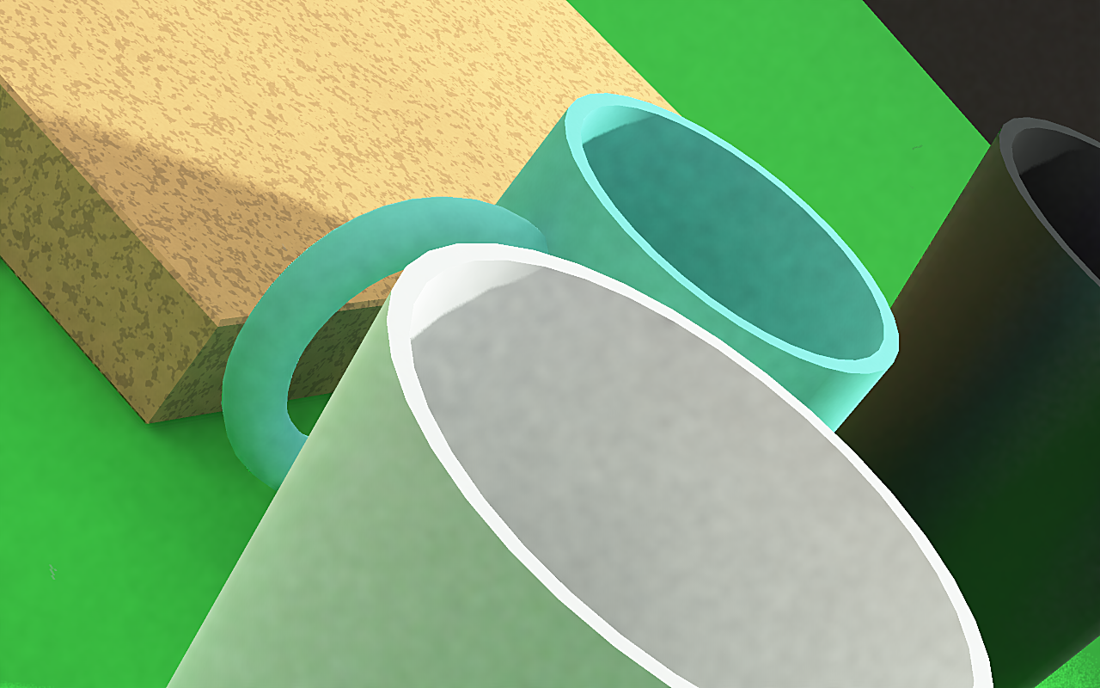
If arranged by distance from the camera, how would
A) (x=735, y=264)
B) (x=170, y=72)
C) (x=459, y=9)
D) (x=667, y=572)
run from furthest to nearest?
1. (x=459, y=9)
2. (x=170, y=72)
3. (x=735, y=264)
4. (x=667, y=572)

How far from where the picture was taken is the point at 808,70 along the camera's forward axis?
0.877m

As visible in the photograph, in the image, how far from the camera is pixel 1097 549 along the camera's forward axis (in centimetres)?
58.7

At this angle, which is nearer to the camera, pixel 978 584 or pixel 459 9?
pixel 978 584

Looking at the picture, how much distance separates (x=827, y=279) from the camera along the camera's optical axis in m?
0.530

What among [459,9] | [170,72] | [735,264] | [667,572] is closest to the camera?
[667,572]

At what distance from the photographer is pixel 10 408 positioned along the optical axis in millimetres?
506

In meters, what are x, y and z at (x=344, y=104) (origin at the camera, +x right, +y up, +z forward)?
(-0.039, 0.046, 0.612)

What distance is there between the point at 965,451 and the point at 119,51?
0.555 ft

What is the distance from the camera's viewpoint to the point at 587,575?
41.3 cm

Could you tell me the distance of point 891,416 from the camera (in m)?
0.598

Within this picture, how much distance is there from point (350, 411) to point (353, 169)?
242 mm

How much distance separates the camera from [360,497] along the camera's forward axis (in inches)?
13.64

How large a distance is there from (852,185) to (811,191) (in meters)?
0.026

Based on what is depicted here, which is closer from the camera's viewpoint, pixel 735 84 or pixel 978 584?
pixel 978 584

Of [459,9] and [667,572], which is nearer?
[667,572]

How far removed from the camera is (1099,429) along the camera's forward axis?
1.879ft

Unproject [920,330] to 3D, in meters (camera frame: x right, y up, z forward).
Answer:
(0.069, 0.002, 0.596)

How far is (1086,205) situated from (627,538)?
0.251 m

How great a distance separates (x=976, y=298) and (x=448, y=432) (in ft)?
0.676

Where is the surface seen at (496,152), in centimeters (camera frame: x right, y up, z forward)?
(-1.1, 3.8, 63.9)

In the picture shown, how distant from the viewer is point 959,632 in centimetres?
38.3

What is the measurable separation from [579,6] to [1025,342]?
0.847ft
